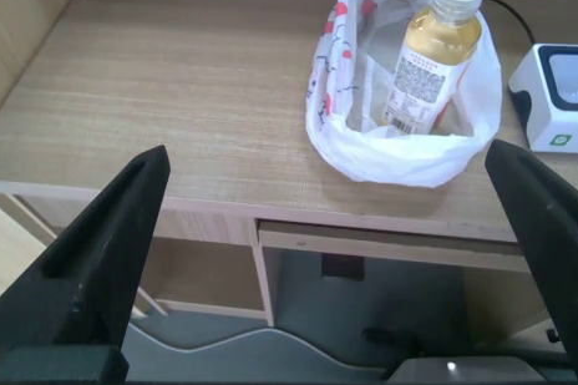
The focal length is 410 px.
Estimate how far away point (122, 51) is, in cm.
52.9
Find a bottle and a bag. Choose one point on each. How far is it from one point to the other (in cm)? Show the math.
Bottle: at (444, 30), depth: about 34.4 cm
Bag: at (378, 155), depth: about 36.2 cm
Difference across the image: about 11.6 cm
Depth difference = 36.2 - 34.4 = 1.8 cm
Straight-line distance = sqrt(difference across the image^2 + depth difference^2) = sqrt(11.6^2 + 1.8^2) = 11.7 cm
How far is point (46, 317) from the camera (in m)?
0.072
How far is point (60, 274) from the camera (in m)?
0.083
